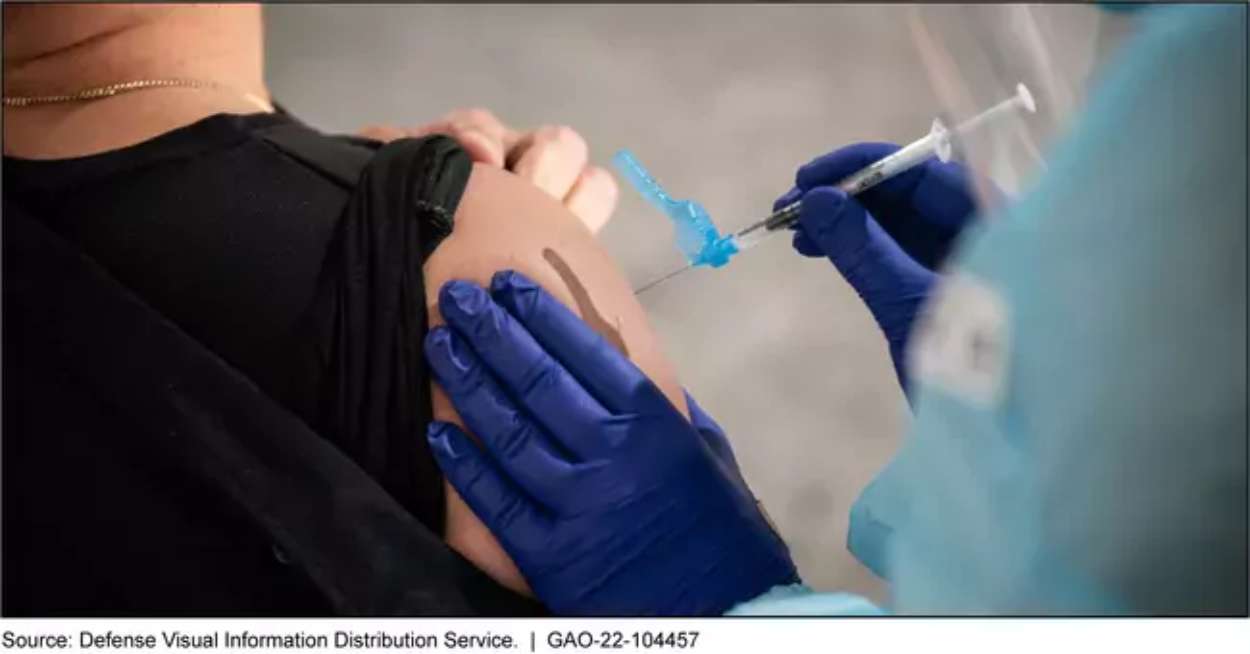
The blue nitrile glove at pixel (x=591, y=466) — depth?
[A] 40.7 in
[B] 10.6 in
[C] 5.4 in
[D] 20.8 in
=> [D]
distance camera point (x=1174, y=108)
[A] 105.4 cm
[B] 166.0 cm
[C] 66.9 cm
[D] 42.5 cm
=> [D]
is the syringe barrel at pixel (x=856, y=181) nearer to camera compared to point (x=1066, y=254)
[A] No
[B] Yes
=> [A]
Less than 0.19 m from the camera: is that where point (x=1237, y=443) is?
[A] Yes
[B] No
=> [B]
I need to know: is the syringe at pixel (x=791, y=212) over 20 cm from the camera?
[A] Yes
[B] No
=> [A]
